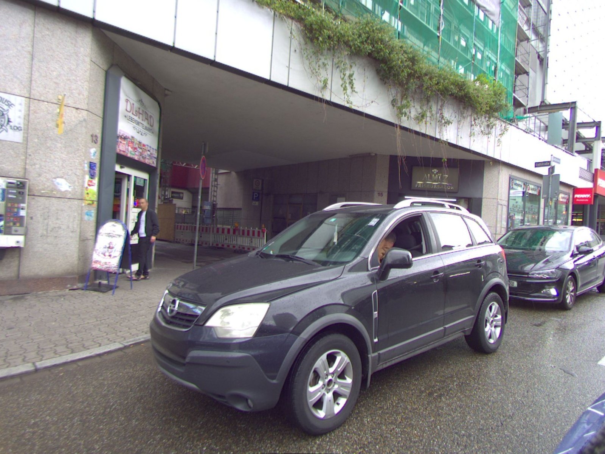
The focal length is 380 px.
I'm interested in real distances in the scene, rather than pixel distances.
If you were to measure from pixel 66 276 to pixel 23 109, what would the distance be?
2.69 meters

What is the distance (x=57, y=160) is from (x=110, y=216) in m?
2.13

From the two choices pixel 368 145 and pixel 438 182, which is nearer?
pixel 368 145

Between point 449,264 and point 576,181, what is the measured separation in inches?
859

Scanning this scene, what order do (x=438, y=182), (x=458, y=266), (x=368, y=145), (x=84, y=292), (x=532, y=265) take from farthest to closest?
(x=438, y=182) > (x=368, y=145) > (x=532, y=265) > (x=84, y=292) > (x=458, y=266)

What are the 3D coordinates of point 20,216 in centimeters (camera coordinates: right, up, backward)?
(-433, 15, -573)

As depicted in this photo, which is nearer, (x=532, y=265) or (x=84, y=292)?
(x=84, y=292)

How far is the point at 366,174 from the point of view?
1637cm

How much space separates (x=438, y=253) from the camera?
3.84 metres

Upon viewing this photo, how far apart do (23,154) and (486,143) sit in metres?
14.6

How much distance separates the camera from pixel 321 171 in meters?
18.4

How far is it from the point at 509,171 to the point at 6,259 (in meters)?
17.4

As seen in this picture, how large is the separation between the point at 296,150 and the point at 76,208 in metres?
11.4

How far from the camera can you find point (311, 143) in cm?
1536

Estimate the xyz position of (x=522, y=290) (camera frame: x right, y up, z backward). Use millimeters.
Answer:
(3862, -1080, -6664)

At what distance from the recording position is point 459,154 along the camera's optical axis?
50.8ft

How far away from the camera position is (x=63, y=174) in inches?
248

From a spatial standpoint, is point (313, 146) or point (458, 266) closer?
point (458, 266)

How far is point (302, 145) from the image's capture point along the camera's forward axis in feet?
51.4

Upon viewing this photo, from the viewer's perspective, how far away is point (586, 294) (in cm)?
779

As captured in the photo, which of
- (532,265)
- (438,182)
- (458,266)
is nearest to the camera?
(458,266)

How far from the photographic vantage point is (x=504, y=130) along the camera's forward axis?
15232 millimetres

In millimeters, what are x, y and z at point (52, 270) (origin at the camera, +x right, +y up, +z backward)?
(-4181, -694, -6252)
